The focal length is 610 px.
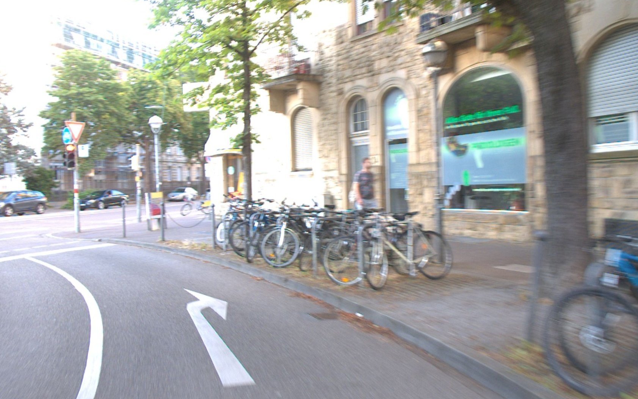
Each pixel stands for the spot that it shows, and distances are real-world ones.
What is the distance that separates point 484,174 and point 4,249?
1299 centimetres

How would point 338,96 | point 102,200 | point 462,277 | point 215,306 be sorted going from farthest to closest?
point 102,200 → point 338,96 → point 462,277 → point 215,306

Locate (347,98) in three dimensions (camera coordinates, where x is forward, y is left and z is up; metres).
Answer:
(18.01, -0.83, 2.84)

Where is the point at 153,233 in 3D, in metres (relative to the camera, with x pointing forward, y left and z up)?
(19.66, 5.31, -1.02)

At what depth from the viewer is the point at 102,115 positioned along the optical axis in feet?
172

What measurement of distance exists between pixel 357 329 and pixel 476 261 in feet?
14.2

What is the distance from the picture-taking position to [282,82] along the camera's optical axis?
753 inches

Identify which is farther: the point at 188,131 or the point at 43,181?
the point at 188,131

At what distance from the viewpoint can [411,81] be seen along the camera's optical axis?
15738mm

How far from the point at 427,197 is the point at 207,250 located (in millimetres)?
5566

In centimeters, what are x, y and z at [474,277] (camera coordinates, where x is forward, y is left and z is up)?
(891, -226, -107)

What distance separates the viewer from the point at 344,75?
59.4 feet

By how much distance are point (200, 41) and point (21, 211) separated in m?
30.6

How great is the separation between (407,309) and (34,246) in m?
13.8

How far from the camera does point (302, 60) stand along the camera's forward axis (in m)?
20.0

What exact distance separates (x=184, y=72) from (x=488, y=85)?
876 centimetres

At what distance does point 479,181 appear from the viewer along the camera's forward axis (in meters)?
13.9

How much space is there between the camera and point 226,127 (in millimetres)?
18631

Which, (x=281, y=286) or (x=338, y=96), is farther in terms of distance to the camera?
(x=338, y=96)

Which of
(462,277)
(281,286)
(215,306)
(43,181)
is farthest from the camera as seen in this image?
(43,181)

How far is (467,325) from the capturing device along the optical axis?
20.5 feet

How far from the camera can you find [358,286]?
28.6 ft

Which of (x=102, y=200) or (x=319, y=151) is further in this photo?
(x=102, y=200)
